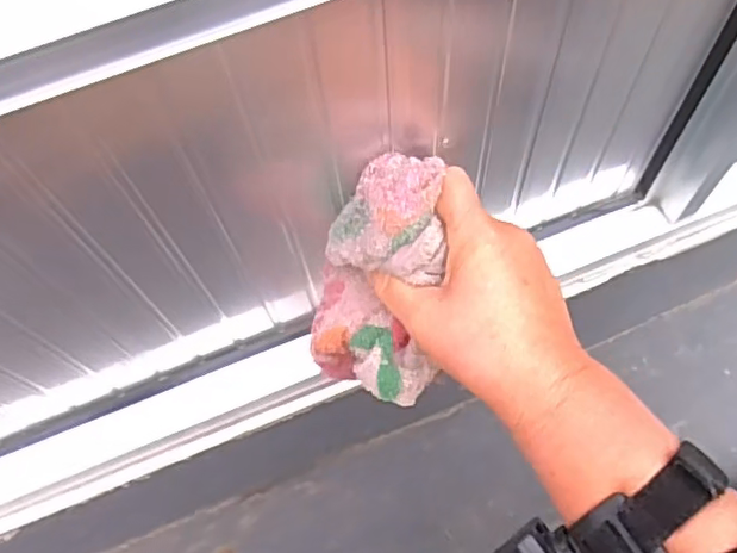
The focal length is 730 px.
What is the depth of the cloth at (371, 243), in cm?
37.4
